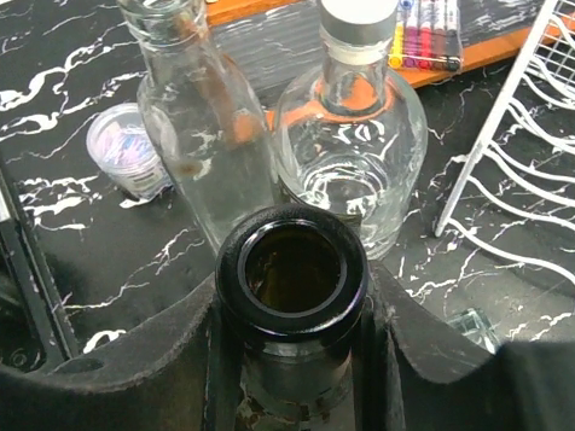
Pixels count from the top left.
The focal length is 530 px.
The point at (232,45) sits 49.8cm from the camera.
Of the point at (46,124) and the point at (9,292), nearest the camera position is the point at (9,292).
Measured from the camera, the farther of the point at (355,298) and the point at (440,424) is the point at (355,298).
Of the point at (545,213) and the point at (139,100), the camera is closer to the point at (139,100).
